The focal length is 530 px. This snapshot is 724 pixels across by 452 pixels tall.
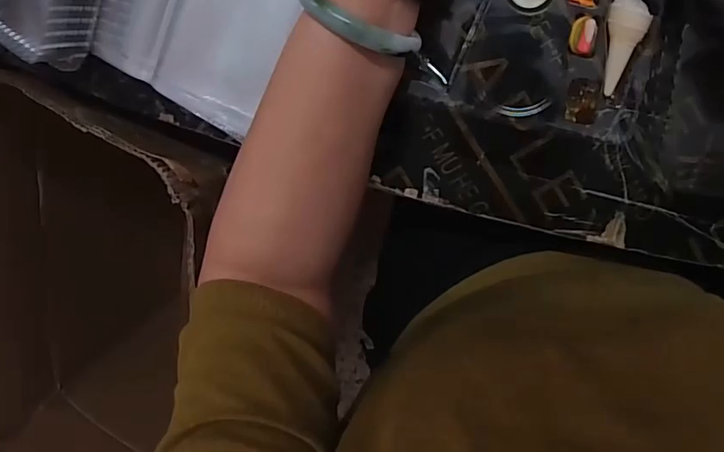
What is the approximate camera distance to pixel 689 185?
1.043 feet

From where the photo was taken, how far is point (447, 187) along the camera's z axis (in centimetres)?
36.0

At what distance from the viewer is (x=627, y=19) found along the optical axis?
277 mm

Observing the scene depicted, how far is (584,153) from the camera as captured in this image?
330 mm
